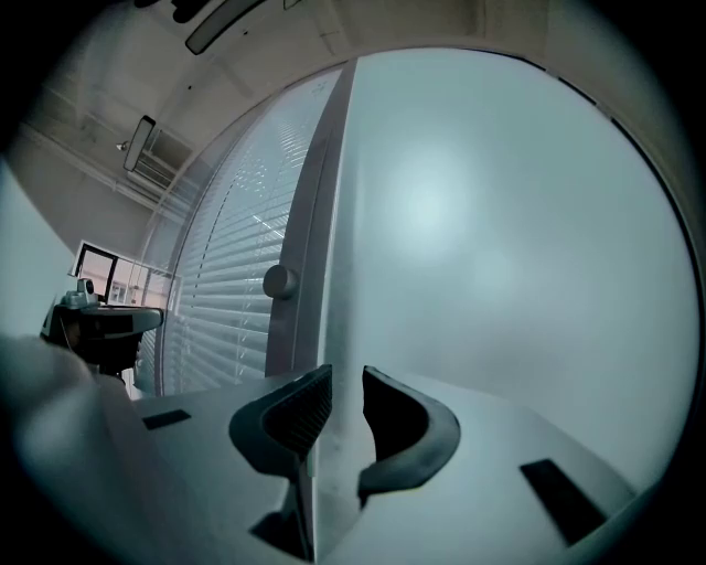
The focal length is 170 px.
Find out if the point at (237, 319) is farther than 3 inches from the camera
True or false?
true
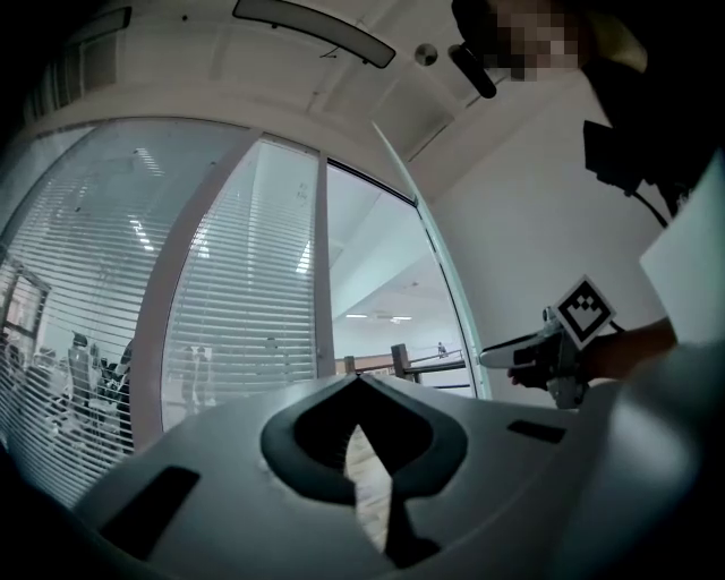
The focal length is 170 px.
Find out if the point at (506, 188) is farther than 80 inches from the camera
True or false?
false
